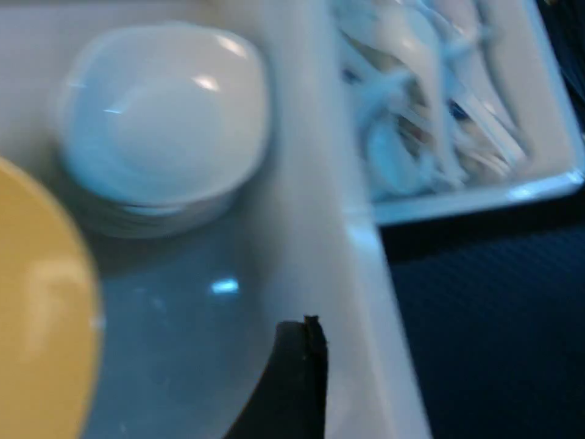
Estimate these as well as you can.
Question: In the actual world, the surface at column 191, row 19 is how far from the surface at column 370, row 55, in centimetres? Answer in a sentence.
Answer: Going straight from the surface at column 191, row 19 to the surface at column 370, row 55 covers 16.4 cm.

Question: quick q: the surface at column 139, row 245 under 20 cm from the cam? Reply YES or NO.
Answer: NO

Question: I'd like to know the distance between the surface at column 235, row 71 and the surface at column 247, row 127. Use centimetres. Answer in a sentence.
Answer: The distance from the surface at column 235, row 71 to the surface at column 247, row 127 is 4.0 cm.

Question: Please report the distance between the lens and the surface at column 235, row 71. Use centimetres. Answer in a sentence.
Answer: The camera sees the surface at column 235, row 71 at a depth of 37.8 cm.

